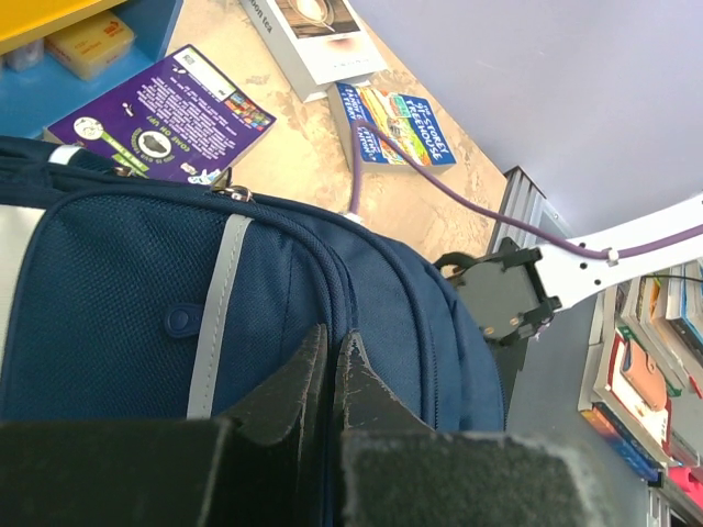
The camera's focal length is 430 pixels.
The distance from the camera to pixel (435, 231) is 0.672 m.
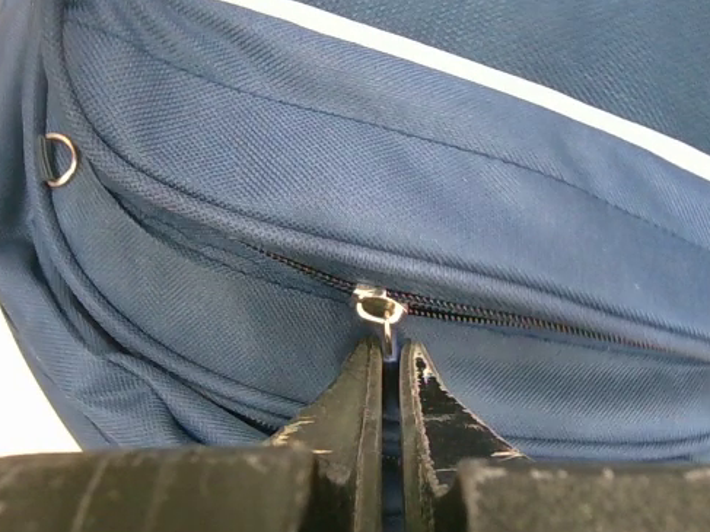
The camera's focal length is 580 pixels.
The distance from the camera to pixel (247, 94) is 0.127 m.
